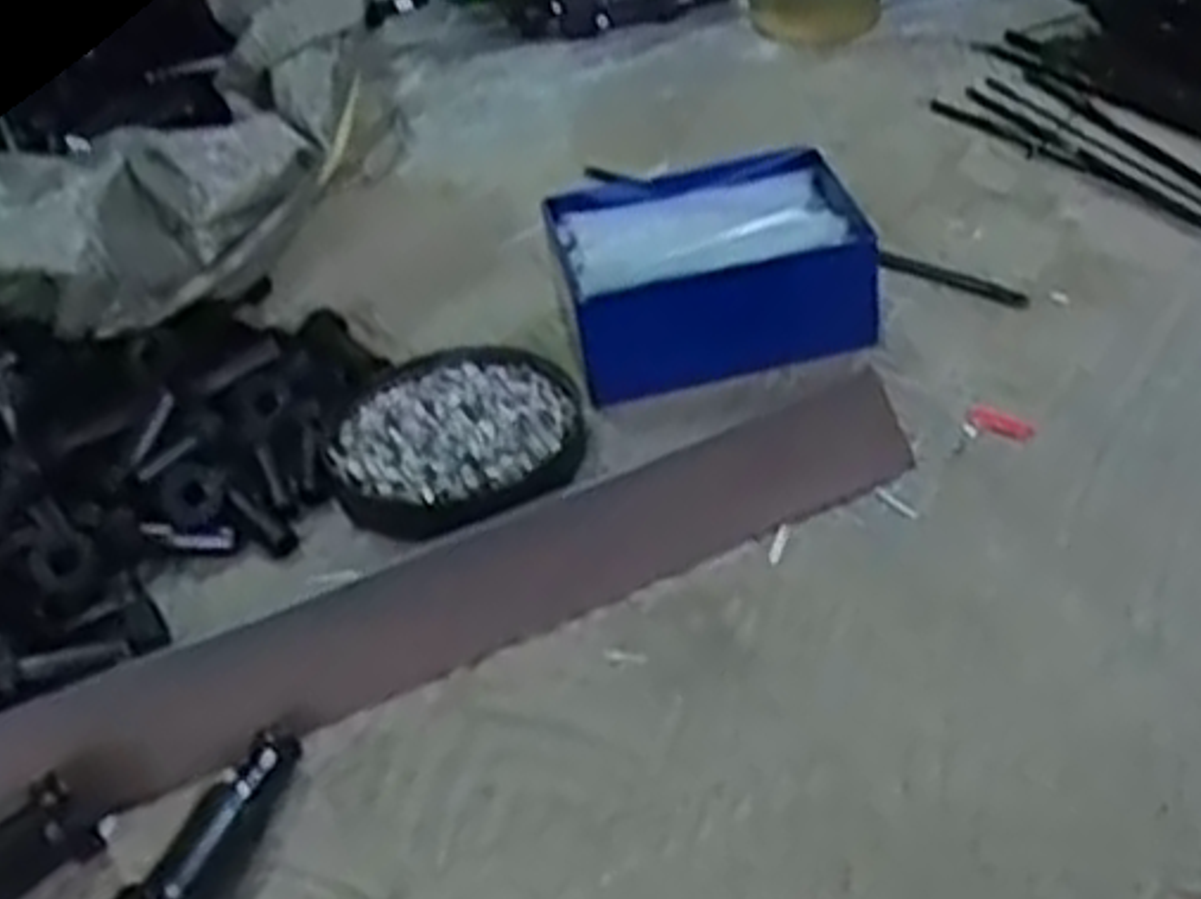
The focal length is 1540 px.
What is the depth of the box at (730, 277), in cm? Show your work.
Edge pixels: (562, 302), (874, 232)
Real size ≈ 11.9 cm
Size in the image = √((874 - 562)² + (302 - 232)²) = 320 px
Depth = focal length · real size / size in the image = 1540 · 11.9 / 320 = 57.3 cm
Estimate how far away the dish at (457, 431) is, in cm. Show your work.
Edge pixels: (332, 487), (579, 390)
Real size ≈ 9.0 cm
Size in the image = √((579 - 332)² + (487 - 390)²) = 265 px
Depth = focal length · real size / size in the image = 1540 · 9.0 / 265 = 52.3 cm
